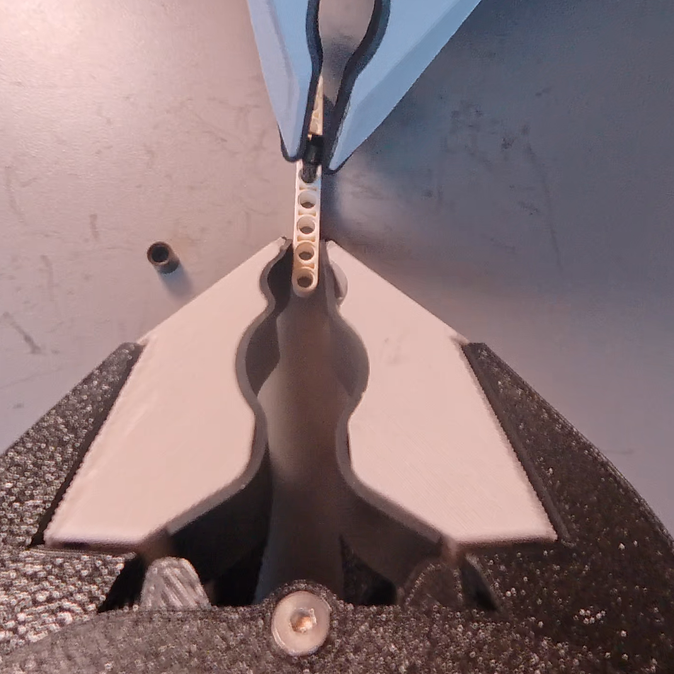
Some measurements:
From the lens, the surface at 28,289 is about 14.3 cm away.
From the lens, the black bush at 162,257 is about 14.7 cm away.
From the lens, the surface at 290,222 is about 15.4 cm away.
From the lens, the surface at 41,569 is about 6.1 cm away.
From the lens, the surface at 113,128 is about 15.3 cm away.
From the lens, the surface at 568,456 is about 7.8 cm away.
